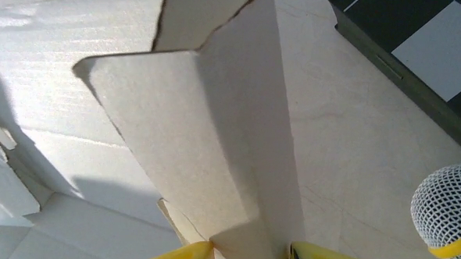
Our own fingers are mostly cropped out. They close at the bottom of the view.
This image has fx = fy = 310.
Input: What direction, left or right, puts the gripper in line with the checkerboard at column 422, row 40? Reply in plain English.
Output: That's right.
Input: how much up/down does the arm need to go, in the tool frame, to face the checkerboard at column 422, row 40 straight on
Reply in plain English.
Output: 49 mm up relative to the gripper axis.
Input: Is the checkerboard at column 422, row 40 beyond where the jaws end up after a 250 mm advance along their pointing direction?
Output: No
